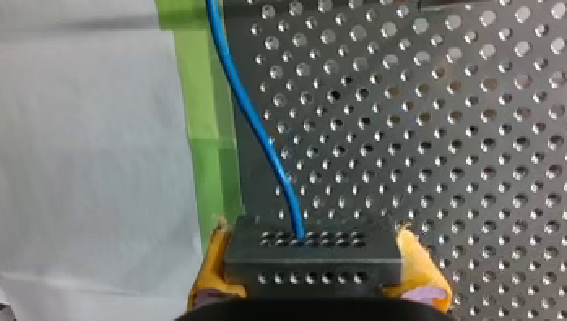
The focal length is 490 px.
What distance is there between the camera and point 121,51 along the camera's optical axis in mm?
384

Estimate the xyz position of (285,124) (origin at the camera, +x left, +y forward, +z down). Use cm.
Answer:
(-0.1, 35.9, -2.7)

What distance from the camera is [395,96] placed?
32.9cm

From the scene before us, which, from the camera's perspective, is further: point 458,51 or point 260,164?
point 260,164

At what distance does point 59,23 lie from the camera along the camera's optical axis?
0.393 meters

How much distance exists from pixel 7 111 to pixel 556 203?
17.54 inches

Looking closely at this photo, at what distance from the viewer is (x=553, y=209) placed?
1.047ft

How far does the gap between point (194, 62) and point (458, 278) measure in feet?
0.829

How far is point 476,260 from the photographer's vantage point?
1.135ft

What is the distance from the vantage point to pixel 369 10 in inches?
12.48

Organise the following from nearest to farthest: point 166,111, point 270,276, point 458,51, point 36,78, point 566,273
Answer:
1. point 270,276
2. point 458,51
3. point 566,273
4. point 166,111
5. point 36,78

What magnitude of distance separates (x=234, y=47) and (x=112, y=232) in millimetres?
214

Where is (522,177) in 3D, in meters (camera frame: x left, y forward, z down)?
(-0.159, 0.320, 0.011)

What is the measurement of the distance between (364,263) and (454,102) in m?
0.234

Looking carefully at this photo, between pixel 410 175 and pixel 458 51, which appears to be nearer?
pixel 458 51

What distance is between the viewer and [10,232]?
0.499 metres

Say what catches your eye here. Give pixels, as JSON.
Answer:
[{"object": "connector", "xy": [315, 253]}]

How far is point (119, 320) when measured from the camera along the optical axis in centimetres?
48.4
